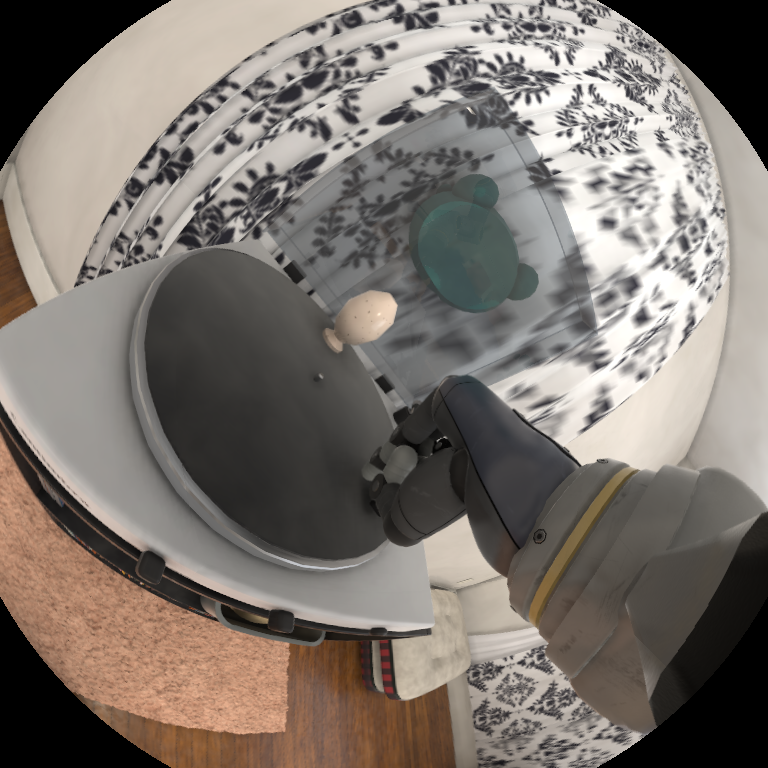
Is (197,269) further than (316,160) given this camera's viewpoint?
No

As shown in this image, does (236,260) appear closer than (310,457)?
No

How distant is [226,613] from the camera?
10.07 inches

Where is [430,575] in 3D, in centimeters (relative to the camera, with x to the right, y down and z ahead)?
(29.6, 121.7, 135.8)

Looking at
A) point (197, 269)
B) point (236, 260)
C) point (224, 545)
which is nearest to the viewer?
point (224, 545)

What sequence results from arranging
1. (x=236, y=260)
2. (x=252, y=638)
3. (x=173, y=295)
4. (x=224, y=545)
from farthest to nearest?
(x=252, y=638) > (x=236, y=260) > (x=173, y=295) > (x=224, y=545)

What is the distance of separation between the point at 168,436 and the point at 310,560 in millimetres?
91

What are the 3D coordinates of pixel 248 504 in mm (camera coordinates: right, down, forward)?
(-61, 54, 100)

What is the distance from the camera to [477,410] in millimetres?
102

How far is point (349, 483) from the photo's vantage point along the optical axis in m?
0.181

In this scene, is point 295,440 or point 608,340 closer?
point 295,440

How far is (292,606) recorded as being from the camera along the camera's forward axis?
0.096 m

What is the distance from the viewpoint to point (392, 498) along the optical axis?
0.129 metres

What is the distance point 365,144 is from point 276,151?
130mm

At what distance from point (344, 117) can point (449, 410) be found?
16.57 inches

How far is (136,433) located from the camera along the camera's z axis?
3.03 inches

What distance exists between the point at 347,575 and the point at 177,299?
0.655ft

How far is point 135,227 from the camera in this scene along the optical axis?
0.277m

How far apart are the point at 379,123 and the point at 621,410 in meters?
1.081

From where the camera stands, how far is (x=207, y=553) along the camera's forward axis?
7.9 centimetres

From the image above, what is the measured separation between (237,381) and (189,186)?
41.5 centimetres

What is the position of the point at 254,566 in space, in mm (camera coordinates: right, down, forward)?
(-62, 87, 95)

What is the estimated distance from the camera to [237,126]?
214mm
